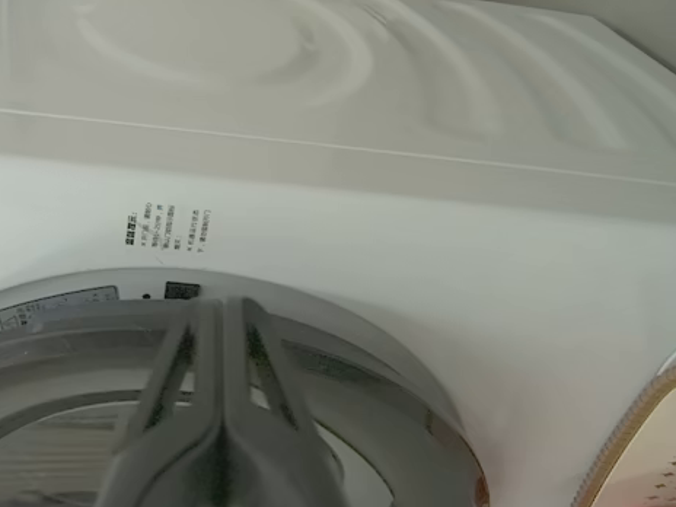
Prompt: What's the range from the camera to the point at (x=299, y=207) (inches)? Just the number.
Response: 15.6

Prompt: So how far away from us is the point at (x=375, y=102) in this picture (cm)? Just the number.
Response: 49.9

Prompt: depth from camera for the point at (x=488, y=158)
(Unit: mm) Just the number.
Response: 467

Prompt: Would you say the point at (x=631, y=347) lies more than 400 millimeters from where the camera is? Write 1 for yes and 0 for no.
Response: 1

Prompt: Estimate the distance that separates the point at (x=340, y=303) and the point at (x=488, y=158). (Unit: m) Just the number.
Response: 0.131

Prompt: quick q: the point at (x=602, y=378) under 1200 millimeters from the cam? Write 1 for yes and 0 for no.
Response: 1

